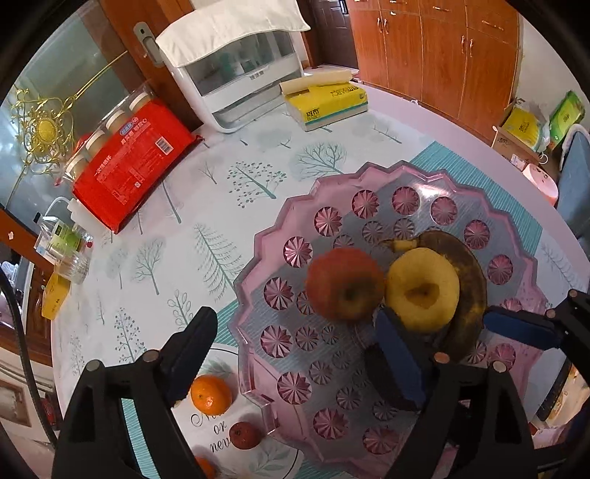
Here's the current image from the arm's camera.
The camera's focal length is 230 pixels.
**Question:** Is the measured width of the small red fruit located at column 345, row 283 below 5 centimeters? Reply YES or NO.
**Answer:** NO.

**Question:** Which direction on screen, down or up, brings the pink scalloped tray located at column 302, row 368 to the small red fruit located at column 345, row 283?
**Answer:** Up.

